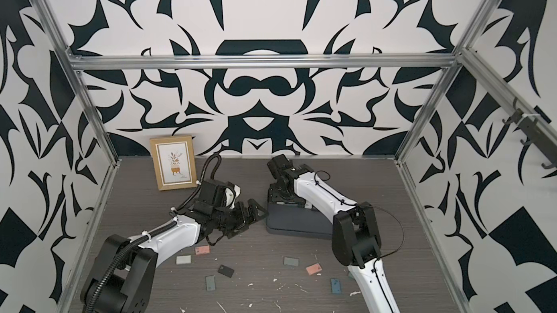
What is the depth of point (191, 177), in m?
1.108
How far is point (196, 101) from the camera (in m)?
1.077
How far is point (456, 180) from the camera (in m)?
0.956
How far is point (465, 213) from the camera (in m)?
0.923
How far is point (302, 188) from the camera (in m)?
0.783
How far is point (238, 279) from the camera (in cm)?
91.2
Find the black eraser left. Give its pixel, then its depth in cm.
(225, 271), 93.0 cm
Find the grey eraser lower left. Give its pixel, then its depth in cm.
(210, 280), 90.1 cm
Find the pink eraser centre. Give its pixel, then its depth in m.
(310, 270), 0.927 m
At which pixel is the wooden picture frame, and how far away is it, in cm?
(175, 163), 108.1 cm
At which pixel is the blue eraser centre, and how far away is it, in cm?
(335, 283), 89.5 cm
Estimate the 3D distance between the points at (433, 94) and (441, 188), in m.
0.319
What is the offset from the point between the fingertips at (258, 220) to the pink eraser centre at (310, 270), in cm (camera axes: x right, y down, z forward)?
16.3, 15.4, 2.9
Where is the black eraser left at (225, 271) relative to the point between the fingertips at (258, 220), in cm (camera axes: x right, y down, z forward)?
-9.7, 15.8, 3.3
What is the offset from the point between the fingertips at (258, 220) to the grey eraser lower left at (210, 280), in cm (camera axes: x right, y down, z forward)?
-14.1, 17.9, 0.4
